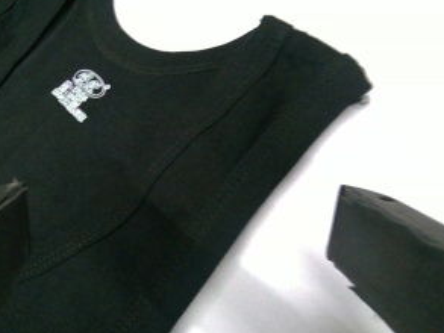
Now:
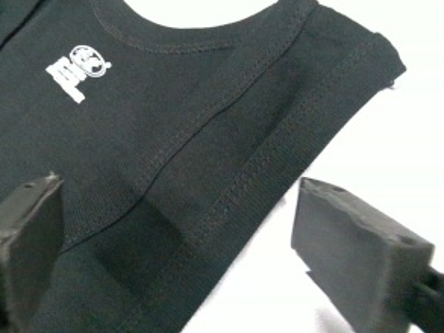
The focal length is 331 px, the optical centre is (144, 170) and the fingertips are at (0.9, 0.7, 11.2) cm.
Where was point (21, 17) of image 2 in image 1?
[29, 44]
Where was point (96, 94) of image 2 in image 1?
[97, 114]
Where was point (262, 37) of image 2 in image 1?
[245, 59]
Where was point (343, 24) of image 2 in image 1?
[315, 47]
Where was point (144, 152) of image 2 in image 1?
[140, 165]
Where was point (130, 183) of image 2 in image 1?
[128, 194]
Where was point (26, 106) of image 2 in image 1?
[34, 126]
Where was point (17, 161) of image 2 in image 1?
[26, 176]
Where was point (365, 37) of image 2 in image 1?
[336, 58]
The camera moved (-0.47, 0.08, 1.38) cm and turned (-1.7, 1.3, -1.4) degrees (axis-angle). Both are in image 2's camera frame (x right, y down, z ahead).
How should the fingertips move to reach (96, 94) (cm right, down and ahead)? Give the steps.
Same point in image 1: (97, 114)
Lens distortion: small
With the camera's turn undone = (97, 114) rotated by (1.7, -1.3, 1.4) degrees = (91, 102)
Disparity in y = 102 - 94 = 8 px, too small to triangulate
Depth: about 14.2 cm
Right of the camera = (x - centre x) * depth / focal length = (96 - 144) * 14.2 / 331 = -2.1 cm
Down from the camera = (y - centre y) * depth / focal length = (94 - 170) * 14.2 / 331 = -3.3 cm
Offset = (right, down, depth) - fingertips = (-2.1, -3.3, 14.2) - (0.9, 0.7, 11.2) = (-3.0, -4.0, 3.0) cm
Between the fingers? no
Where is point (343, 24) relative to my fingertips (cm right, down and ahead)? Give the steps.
Same point in image 1: (315, 47)
Lens distortion: small
With the camera's turn undone = (315, 47) rotated by (1.7, -1.3, 1.4) degrees = (311, 41)
Disparity in x = 311 - 343 = -32 px
Pixels from centre = 311 - 144 = 167 px
Depth = (focal length * move right - pixels from centre * move ahead) / disparity = (331 * (-0.47) - 167 * 1.38) / (-32) = (-155.57 - 230.46) / (-32) = -386.03 / (-32) = 12.1 cm
Right of the camera = (x - centre x) * depth / focal length = (343 - 144) * 12.1 / 331 = 7.3 cm
Down from the camera = (y - centre y) * depth / focal length = (24 - 170) * 12.1 / 331 = -5.3 cm
Offset = (right, down, depth) - fingertips = (7.3, -5.3, 12.1) - (0.9, 0.7, 11.2) = (6.4, -6.0, 0.9) cm
Between the fingers? no
